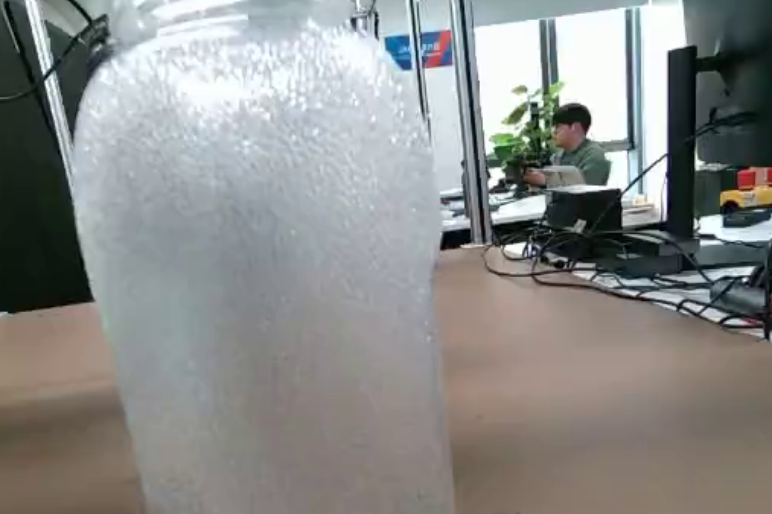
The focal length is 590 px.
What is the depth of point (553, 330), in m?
0.659
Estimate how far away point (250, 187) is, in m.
0.112
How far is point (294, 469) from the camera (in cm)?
12.7
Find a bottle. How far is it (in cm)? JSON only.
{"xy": [258, 199], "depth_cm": 11.2}
